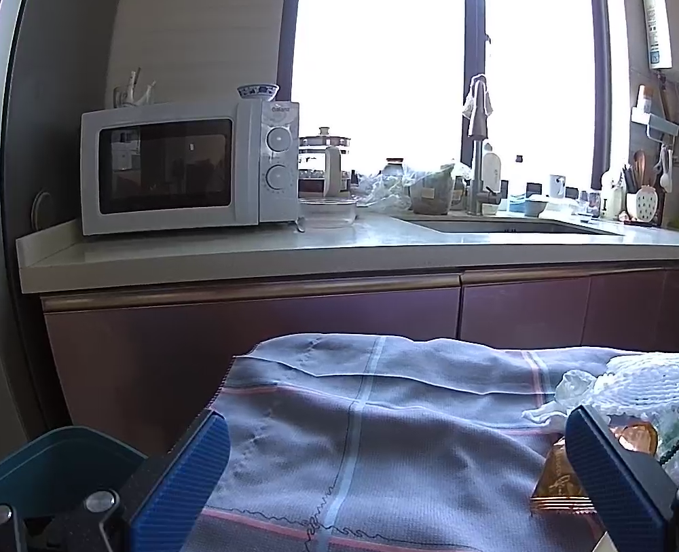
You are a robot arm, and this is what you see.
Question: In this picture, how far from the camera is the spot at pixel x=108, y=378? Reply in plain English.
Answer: Depth: 61.6 centimeters.

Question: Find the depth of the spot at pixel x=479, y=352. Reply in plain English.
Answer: The camera is 41.5 centimeters from the spot at pixel x=479, y=352.

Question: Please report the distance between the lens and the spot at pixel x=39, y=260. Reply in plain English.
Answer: Roughly 59.3 centimeters from the viewpoint.

